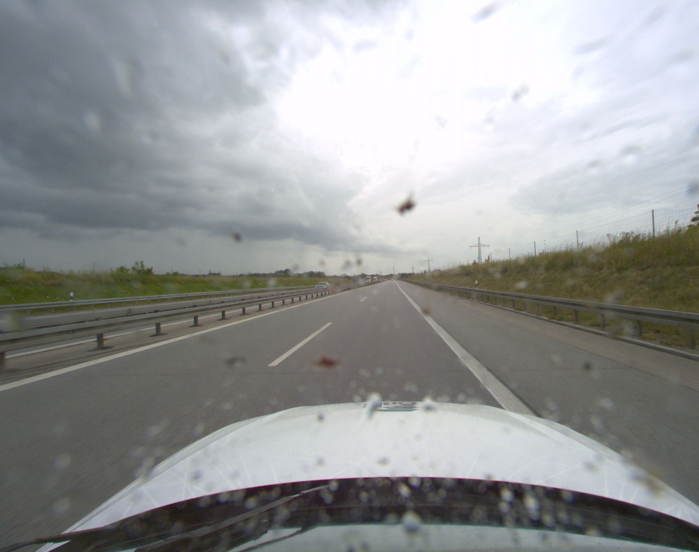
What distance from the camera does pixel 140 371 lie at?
243 inches

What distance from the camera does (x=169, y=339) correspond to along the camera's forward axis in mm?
9552

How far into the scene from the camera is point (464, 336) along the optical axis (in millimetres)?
8335

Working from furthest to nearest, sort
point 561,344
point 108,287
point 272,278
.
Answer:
point 272,278 > point 108,287 > point 561,344

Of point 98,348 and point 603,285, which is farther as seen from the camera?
point 603,285

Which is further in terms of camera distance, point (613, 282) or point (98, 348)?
point (613, 282)

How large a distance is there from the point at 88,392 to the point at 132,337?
22.6ft

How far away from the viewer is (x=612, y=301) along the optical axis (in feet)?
31.4

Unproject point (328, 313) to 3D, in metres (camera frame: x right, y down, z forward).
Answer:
(-0.85, 1.71, 15.55)

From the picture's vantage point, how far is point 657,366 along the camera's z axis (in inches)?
194

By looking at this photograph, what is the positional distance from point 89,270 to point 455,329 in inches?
1249

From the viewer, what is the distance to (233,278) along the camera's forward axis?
5443 cm

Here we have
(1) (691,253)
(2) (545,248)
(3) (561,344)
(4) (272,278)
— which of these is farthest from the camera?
(4) (272,278)

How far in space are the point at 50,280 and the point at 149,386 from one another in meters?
28.3

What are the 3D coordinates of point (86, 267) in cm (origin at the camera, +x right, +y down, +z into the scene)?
(-2139, -67, 3000)

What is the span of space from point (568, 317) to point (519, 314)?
9.40 feet

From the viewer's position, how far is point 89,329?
8.25m

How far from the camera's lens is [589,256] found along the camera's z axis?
14.7 metres

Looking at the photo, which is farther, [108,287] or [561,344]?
[108,287]

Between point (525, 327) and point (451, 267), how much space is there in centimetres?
4702

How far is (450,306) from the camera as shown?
1717cm

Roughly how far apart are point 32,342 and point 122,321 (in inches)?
84.5

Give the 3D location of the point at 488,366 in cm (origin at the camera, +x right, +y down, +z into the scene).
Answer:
(241, 154, 542)
